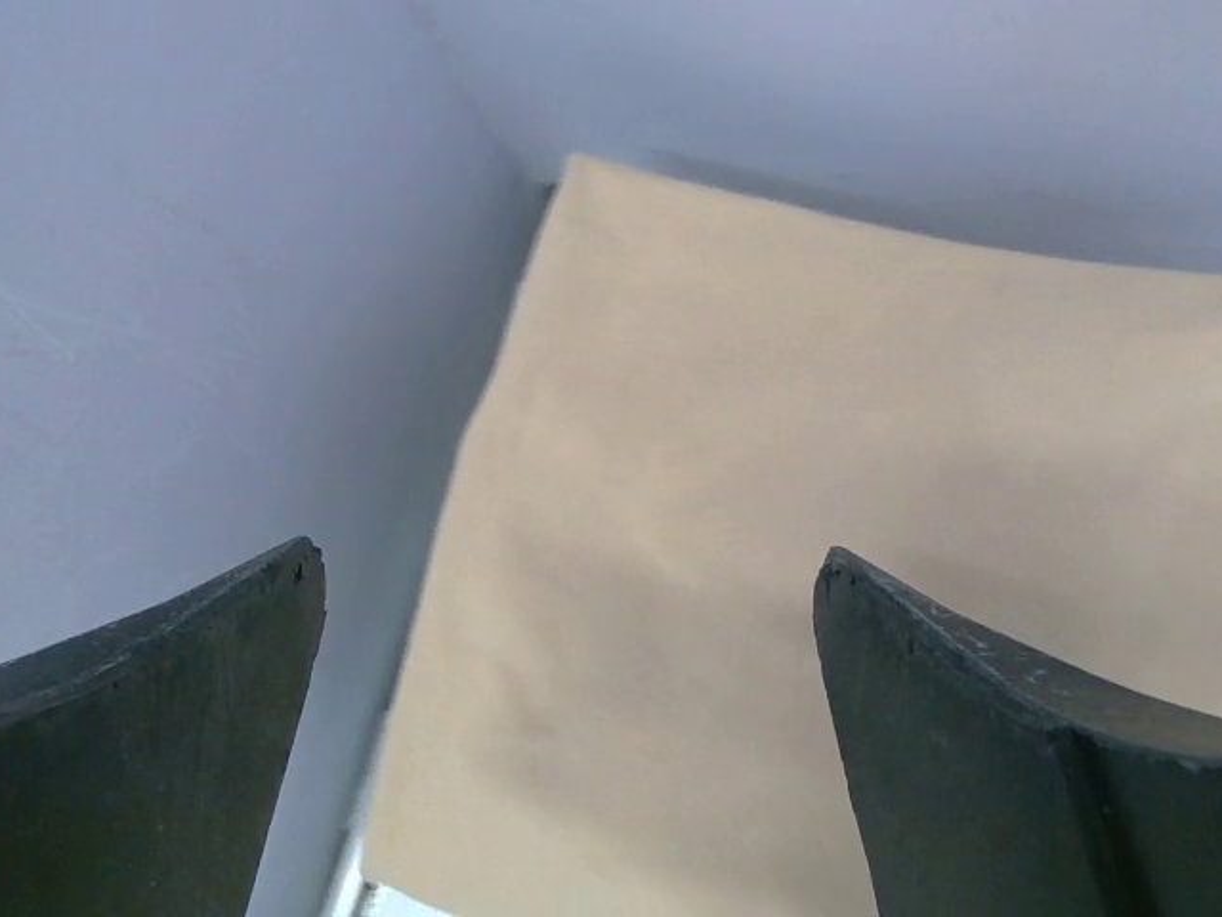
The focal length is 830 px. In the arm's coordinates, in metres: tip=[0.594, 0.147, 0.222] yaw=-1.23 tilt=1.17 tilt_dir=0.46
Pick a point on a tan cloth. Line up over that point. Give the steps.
Tan cloth: pixel (1096, 440)
Where the gripper would land: (679, 613)
Offset right in the image ~ 0.120 m
Offset up in the image ~ 0.046 m
Image right, in the arm's axes = (cos(yaw), sin(yaw)) = (cos(-1.23), sin(-1.23)) = (0.334, -0.942)
Image up, in the arm's axes = (-sin(yaw), cos(yaw)) = (0.942, 0.334)
Move = offset right * image right + offset up * image up = 0.120 * (0.334, -0.942) + 0.046 * (0.942, 0.334) = (0.083, -0.098) m
Target = tip + move = (0.594, 0.147) + (0.083, -0.098) = (0.677, 0.049) m
Length of the move = sqrt(0.083**2 + (-0.098)**2) = 0.128 m
Already lined up (within 0.02 m)? 0.128 >= 0.02, so no
